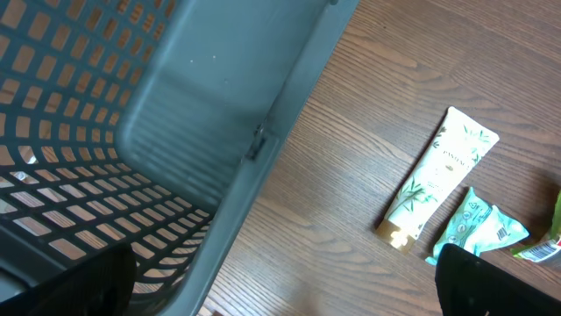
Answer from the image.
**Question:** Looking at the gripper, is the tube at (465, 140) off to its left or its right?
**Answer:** right

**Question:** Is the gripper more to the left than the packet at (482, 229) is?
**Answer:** yes

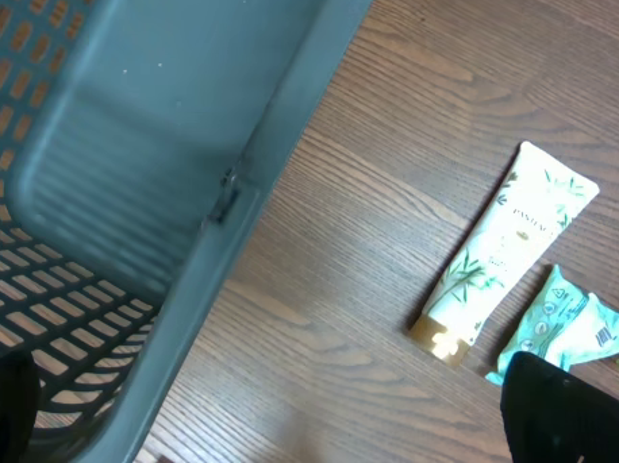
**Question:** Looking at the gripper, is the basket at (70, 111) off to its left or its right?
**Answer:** left

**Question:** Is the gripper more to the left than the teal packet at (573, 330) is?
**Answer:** yes

